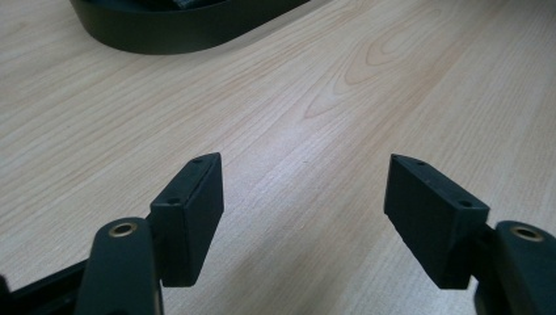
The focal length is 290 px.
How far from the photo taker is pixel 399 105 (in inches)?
7.31

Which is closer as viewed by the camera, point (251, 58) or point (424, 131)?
point (424, 131)

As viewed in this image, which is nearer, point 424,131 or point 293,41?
point 424,131

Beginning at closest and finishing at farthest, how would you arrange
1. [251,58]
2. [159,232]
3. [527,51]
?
1. [159,232]
2. [251,58]
3. [527,51]

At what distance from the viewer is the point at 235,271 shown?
119 mm

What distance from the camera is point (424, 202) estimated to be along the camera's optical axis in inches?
3.04

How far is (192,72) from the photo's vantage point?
195mm

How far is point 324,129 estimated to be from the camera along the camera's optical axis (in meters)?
0.170

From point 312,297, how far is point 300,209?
1.55 inches

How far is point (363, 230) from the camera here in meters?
0.133

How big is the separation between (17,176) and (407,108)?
8.72 inches

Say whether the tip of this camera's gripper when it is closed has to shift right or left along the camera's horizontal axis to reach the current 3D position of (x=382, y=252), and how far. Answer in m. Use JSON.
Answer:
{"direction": "right", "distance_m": 0.037}

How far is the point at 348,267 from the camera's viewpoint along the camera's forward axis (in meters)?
0.123

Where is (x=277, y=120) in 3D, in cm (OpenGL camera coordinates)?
(-0.1, 2.3, -17.3)

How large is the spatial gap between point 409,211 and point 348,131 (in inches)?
3.59

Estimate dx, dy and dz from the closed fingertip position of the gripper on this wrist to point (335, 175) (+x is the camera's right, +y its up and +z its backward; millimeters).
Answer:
(20, -2, -37)

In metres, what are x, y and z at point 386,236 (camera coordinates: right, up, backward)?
(0.050, -0.037, -0.132)

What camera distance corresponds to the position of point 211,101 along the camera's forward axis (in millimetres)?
180

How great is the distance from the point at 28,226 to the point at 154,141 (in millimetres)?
66

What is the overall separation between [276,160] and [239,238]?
4.7 centimetres

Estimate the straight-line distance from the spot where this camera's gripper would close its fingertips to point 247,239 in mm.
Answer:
40

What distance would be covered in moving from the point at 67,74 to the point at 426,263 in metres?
0.227

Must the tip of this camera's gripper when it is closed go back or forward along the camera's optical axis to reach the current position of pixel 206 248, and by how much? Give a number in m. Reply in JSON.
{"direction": "back", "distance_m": 0.032}

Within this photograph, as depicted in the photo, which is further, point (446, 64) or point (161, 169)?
point (446, 64)

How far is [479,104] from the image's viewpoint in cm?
19.0

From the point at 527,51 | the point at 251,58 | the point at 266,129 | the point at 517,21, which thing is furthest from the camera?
the point at 517,21

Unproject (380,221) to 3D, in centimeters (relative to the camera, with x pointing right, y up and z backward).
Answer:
(4.9, -3.0, -13.6)
